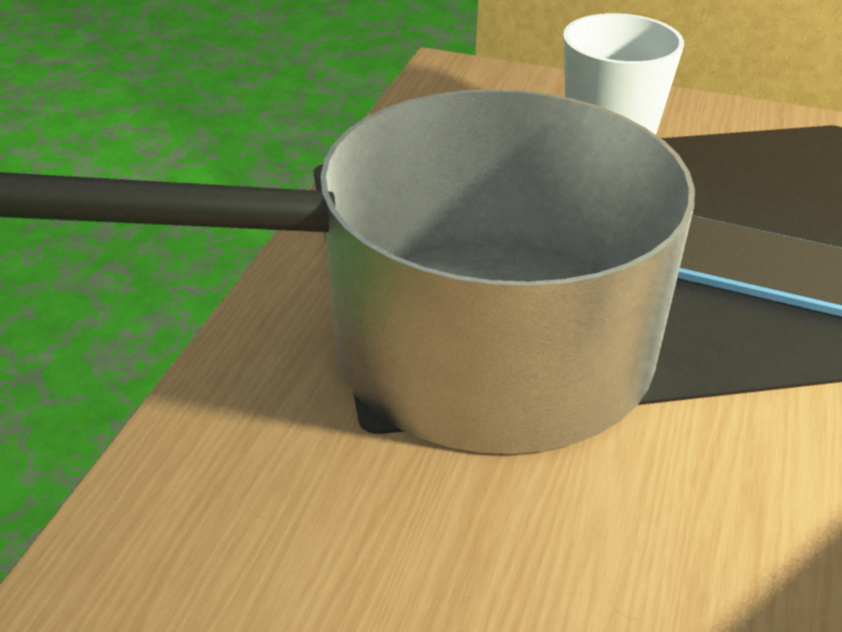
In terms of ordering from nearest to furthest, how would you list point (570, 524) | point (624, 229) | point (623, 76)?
point (570, 524), point (624, 229), point (623, 76)

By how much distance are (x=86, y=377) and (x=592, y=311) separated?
125.2 cm

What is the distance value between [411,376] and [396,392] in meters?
0.019

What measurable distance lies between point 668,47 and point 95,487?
490mm

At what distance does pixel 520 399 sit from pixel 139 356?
121.2 centimetres

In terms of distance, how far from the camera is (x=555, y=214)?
691mm

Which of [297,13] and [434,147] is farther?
[297,13]

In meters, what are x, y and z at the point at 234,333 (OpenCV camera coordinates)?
(-0.114, 0.011, 0.650)

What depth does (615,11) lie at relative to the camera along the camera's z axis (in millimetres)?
1149

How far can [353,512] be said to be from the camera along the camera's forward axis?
1.775 feet

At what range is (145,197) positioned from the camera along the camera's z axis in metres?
0.527

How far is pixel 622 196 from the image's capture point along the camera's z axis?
64.9 centimetres

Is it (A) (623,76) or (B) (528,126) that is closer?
(B) (528,126)

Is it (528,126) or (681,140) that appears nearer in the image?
(528,126)

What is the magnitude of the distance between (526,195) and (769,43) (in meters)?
0.559

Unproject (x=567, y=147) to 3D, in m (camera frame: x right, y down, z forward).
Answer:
(0.091, -0.105, 0.660)

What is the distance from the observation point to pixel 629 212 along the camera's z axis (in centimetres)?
64.9

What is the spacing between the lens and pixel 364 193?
2.112 feet

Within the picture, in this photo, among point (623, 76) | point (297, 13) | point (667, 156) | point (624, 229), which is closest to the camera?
point (667, 156)

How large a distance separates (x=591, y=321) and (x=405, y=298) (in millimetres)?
92

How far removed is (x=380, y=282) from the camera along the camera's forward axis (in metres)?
0.528

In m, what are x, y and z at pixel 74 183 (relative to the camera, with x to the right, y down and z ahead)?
(-0.169, -0.064, 0.519)

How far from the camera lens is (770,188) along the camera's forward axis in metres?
0.786
